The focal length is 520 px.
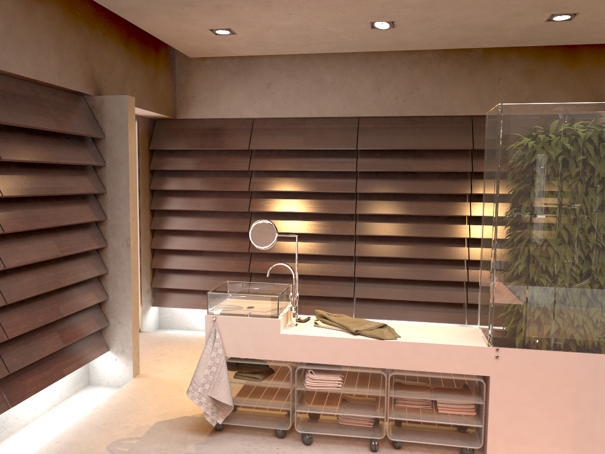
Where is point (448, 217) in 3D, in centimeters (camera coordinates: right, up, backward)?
(128, 8, -460)

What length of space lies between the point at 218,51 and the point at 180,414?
2.88m

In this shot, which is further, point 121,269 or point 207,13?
point 121,269

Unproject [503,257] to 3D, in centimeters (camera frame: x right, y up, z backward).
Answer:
(99, -15, -258)

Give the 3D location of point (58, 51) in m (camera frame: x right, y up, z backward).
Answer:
(-1.51, 1.09, -3.24)

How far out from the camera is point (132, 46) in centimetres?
413

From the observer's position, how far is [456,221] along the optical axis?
15.0ft

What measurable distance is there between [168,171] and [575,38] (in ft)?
11.8

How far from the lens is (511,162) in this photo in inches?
99.9

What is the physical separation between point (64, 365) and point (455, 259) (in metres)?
3.14

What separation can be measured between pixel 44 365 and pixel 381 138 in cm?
312

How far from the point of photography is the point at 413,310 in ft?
15.3

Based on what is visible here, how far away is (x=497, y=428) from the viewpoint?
2661 millimetres

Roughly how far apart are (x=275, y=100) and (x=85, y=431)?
10.1 feet

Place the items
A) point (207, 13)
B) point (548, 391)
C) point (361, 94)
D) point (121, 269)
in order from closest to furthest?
point (548, 391) < point (207, 13) < point (121, 269) < point (361, 94)

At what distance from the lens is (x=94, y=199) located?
144 inches

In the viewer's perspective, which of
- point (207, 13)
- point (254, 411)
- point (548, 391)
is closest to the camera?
point (548, 391)

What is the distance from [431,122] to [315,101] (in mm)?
1035

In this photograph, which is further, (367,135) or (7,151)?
(367,135)

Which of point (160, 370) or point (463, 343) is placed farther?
point (160, 370)

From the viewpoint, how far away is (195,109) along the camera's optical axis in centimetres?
492

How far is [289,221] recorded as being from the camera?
15.8 ft

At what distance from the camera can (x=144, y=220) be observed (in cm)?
492
